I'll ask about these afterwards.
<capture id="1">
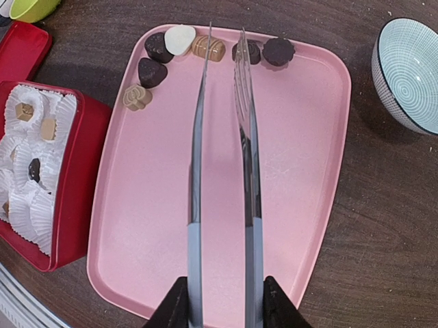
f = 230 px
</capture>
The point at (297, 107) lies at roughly 20.2 cm from the camera.
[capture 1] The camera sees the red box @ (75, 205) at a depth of 19.4 cm.
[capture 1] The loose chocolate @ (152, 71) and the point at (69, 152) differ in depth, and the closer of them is the point at (69, 152).
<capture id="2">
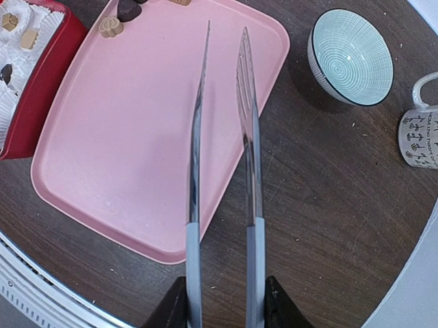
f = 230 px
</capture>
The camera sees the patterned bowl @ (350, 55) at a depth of 23.6 cm.
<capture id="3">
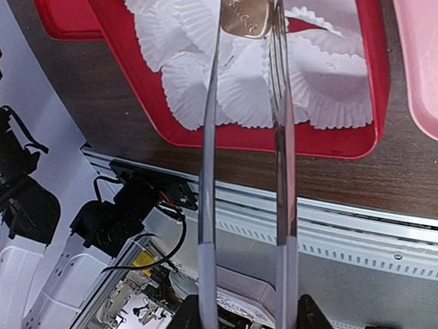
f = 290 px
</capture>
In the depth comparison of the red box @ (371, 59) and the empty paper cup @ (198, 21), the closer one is the red box.
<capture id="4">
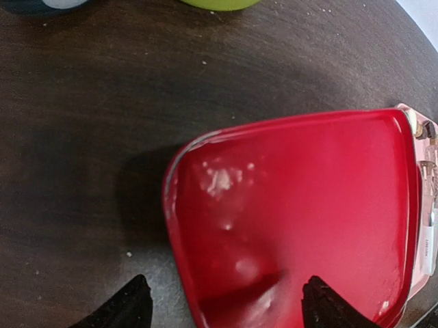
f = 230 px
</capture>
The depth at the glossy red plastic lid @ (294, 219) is 11.6 cm.
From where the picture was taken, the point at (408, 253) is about 15.8 cm away.
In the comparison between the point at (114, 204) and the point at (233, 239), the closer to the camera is the point at (233, 239).
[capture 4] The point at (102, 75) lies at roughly 12.8 cm from the camera.
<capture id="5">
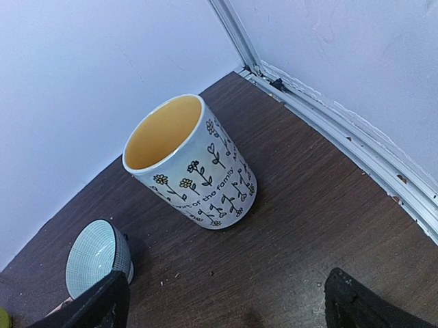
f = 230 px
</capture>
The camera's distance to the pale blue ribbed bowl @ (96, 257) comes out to 27.0 cm.
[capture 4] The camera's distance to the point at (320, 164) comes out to 12.2 cm.
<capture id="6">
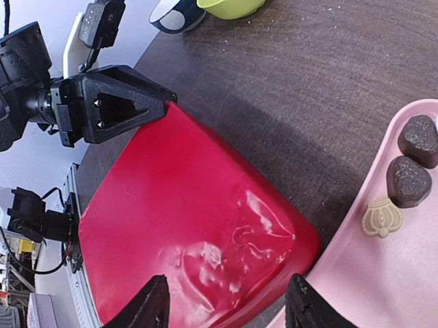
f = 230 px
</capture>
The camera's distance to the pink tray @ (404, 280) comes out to 9.7 cm.
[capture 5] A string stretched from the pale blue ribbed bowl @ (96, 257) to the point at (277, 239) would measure 24.1 cm.
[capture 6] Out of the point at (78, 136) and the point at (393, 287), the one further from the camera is the point at (78, 136).
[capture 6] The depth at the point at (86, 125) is 19.4 cm.
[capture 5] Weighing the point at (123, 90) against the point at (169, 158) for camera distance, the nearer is the point at (169, 158).
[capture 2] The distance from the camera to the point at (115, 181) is 23.5 cm.
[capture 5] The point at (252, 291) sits 18.8 cm from the camera.
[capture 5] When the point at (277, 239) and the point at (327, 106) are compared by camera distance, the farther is the point at (327, 106).
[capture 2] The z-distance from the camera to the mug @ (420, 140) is 22.0 cm.
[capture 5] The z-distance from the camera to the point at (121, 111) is 45.1 cm.
